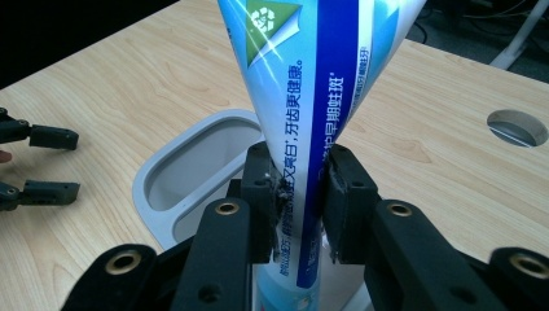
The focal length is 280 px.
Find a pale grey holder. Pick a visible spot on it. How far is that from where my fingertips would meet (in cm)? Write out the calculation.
Where the fingertips would meet: pixel (296, 171), depth ≈ 11.2 cm
Pale grey holder: pixel (196, 161), depth ≈ 15.5 cm
Ahead = object depth − fingertip depth = 15.5 − 11.2 = 4.3 cm
Right of the fingertips ≈ -5.2 cm
Down from the fingertips ≈ -0.3 cm
Total distance = √(ahead² + right² + down²) = √(4.3² + (-5.2)² + (-0.3)²) = 6.8 cm
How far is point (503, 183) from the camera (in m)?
0.24
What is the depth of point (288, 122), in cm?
8.1
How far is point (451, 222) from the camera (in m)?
0.22
